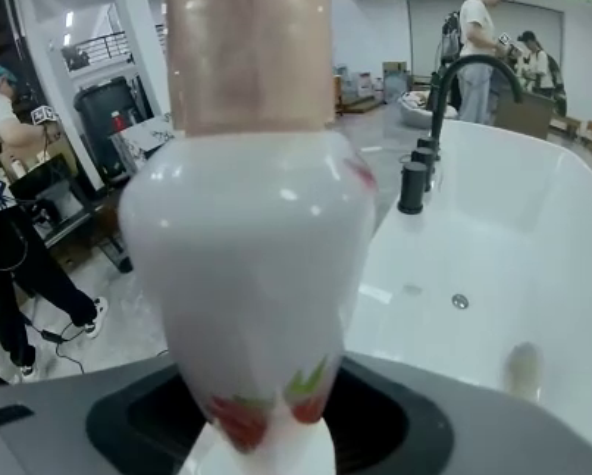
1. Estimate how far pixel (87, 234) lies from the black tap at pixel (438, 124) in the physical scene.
around 8.2ft
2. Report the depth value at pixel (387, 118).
around 11.1ft
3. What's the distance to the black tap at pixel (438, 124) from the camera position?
around 1.7ft
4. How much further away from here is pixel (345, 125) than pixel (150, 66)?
around 6.0ft
